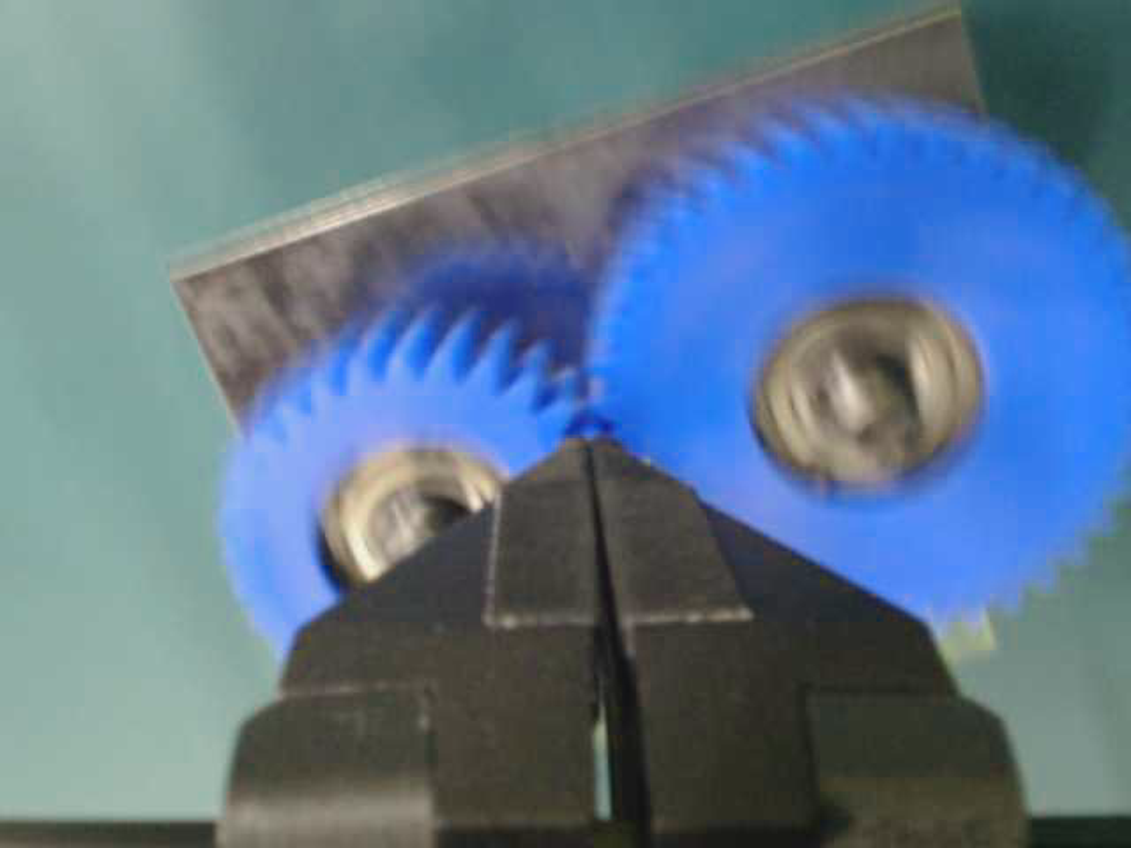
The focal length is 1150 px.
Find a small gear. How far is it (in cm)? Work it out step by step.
Pixel: (398, 486)
Endpoints: (227, 554), (515, 343)
Span in pixels = √((515 - 227)² + (554 - 343)²) = 357 px
Physical span ≈ 5.6 cm
Distance = focal length × physical span / span in pixels = 1150 × 5.6 / 357 = 18.0 cm
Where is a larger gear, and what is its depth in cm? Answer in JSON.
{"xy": [866, 380], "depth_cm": 16.7}
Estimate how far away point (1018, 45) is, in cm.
19.9
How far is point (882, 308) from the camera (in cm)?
16.5
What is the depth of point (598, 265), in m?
0.20
